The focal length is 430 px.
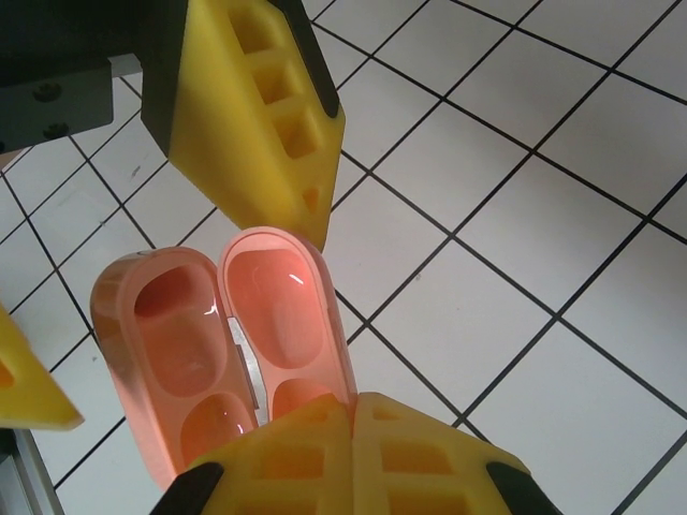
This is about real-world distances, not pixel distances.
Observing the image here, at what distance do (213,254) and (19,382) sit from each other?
357mm

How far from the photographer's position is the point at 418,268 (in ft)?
1.14

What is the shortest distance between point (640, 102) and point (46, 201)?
628 millimetres

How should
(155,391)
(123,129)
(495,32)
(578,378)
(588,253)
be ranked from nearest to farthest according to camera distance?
(155,391) < (578,378) < (588,253) < (495,32) < (123,129)

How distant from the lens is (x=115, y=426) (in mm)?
377

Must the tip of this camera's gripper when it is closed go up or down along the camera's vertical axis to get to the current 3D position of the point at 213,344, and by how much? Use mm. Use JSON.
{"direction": "up", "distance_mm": 17}

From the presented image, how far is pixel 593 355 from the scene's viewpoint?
0.951 feet

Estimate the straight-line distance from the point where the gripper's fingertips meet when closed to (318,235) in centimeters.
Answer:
4.1

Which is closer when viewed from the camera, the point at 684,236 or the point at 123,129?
the point at 684,236

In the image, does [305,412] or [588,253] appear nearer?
[305,412]

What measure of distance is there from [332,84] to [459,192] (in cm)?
28.0

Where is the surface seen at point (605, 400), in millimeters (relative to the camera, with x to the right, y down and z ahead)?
(174, 92, 279)

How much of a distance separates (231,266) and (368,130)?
0.35 meters

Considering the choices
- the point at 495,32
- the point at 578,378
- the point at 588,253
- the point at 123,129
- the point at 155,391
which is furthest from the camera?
the point at 123,129

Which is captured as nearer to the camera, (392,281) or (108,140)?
(392,281)

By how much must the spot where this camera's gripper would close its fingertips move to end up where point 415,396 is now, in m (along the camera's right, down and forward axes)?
(0.052, 0.065, 0.221)

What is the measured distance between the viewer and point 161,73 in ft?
0.33

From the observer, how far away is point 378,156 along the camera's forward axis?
0.40m

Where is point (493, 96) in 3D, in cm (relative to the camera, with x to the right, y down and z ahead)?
(13.7, -15.1, 38.4)

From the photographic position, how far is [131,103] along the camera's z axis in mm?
528

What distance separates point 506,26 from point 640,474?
1.281 feet

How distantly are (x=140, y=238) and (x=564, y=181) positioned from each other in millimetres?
408

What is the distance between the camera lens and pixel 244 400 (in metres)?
0.09

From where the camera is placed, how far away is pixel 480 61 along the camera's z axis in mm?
403

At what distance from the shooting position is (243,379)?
92 millimetres

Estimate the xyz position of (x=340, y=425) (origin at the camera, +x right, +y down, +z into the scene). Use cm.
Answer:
(0.0, 2.9, 7.5)

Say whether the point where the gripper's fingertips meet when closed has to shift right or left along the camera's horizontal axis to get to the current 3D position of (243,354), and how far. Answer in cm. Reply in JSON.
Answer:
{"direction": "left", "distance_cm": 2.3}
